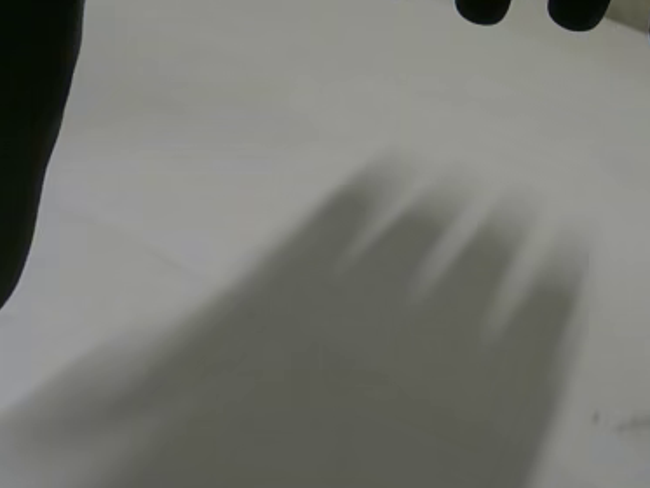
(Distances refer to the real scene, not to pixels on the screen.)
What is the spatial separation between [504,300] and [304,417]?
8.3 cm

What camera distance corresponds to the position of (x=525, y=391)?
0.579ft

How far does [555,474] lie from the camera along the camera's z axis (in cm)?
15.6

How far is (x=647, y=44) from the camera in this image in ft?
1.850

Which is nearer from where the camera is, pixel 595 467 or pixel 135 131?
pixel 595 467

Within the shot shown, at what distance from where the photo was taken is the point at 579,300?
0.216 m

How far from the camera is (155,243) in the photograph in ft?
0.638

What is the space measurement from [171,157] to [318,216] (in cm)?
5.4

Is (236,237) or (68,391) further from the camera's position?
(236,237)

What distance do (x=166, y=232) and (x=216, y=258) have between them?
0.057 feet

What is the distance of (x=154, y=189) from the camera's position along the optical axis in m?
0.216

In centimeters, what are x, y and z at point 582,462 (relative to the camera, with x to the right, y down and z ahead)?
(6.2, 5.3, 16.1)

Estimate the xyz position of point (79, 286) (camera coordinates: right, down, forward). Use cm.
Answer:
(-6.1, 1.1, 17.5)

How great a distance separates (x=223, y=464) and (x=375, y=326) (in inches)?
2.38

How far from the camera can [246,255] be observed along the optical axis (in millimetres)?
199

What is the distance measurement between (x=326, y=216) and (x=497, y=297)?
6.0 cm

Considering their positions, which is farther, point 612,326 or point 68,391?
point 612,326

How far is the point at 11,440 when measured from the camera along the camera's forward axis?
13.8cm

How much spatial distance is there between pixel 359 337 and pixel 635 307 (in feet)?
0.324

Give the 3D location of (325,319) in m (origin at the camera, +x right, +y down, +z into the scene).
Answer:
(0.000, 0.020, 0.183)

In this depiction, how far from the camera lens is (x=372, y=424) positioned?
158mm
